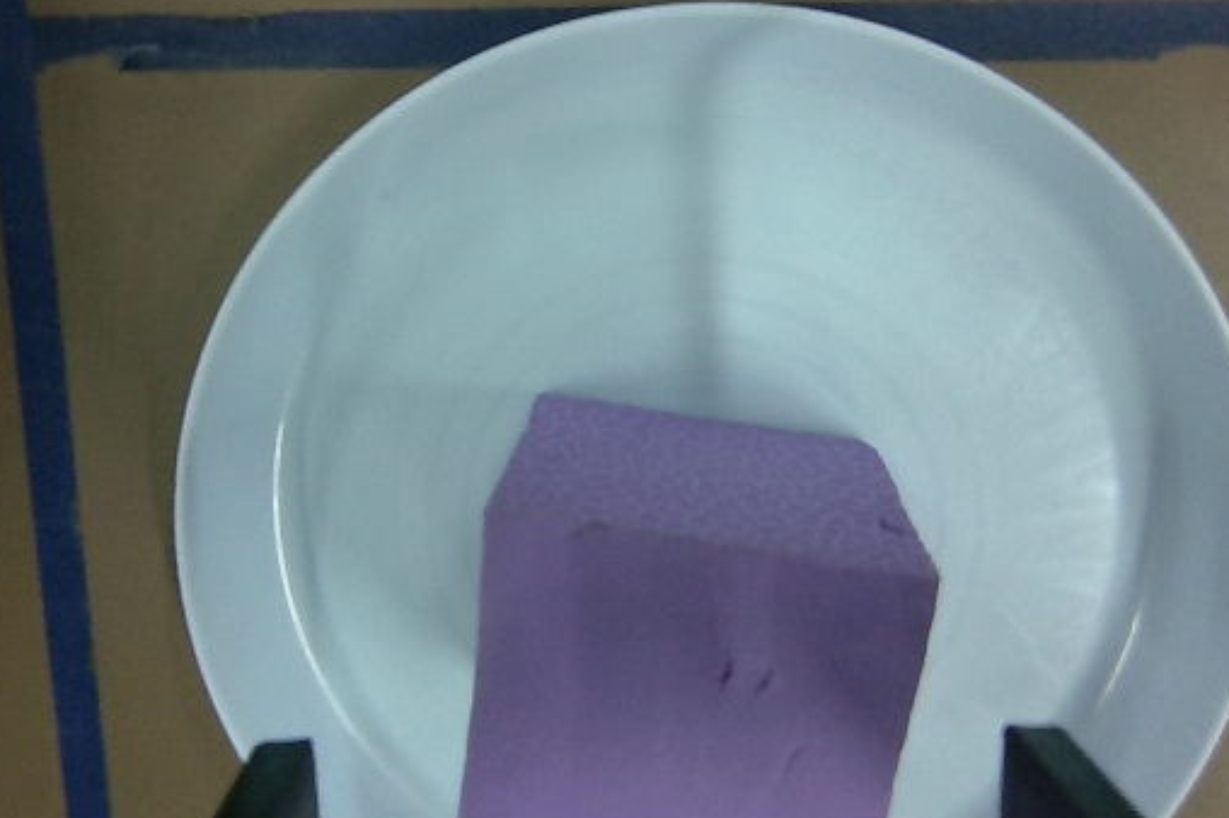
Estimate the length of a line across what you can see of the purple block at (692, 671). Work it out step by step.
Real size ≈ 6.0 cm
Edges: (476, 640), (912, 704)
Size in pixels = √((912 − 476)² + (704 − 640)²) = 441 px
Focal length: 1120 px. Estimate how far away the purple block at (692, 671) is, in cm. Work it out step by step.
Distance = focal length × real size / size in pixels = 1120 × 6.0 / 441 = 15.2 cm
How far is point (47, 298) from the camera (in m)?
0.219
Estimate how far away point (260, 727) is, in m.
0.213
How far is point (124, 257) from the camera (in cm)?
21.7
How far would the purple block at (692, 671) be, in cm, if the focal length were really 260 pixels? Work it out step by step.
Distance = focal length × real size / size in pixels = 260 × 6.0 / 441 = 3.5 cm
